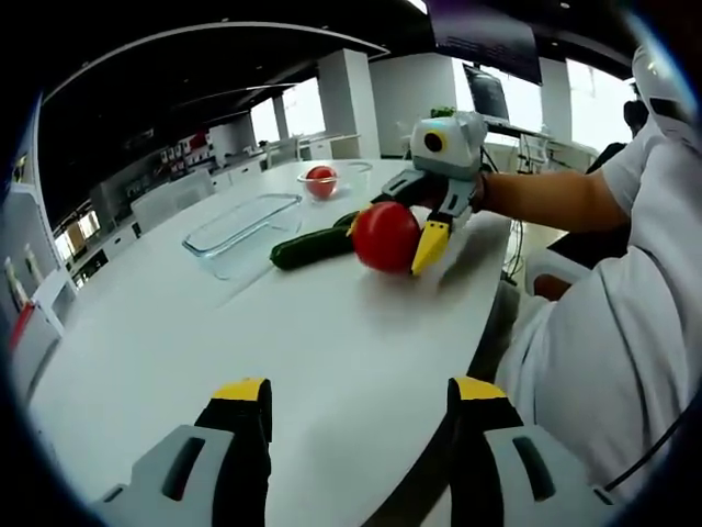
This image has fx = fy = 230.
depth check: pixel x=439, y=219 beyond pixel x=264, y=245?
No
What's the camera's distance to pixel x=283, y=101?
That's 16.2 feet.
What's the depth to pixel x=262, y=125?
It's about 17.6 feet away.
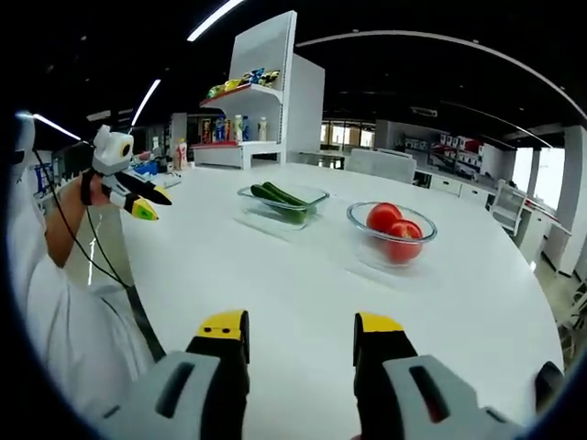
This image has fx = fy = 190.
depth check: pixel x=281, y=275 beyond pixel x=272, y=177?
No
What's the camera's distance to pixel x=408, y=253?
That's 0.9 feet.
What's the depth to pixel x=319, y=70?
It's about 9.3 feet away.
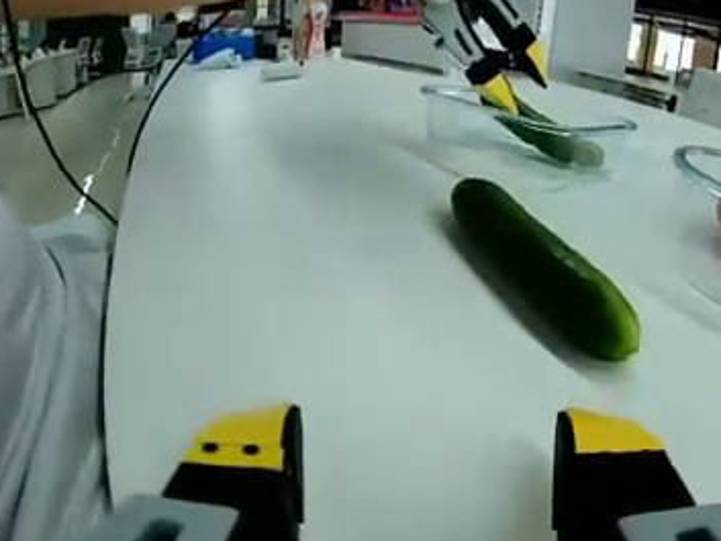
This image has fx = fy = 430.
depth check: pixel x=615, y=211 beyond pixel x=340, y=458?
Yes
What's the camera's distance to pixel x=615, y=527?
That's 0.2 feet.
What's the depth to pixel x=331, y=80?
It's about 2.8 feet away.
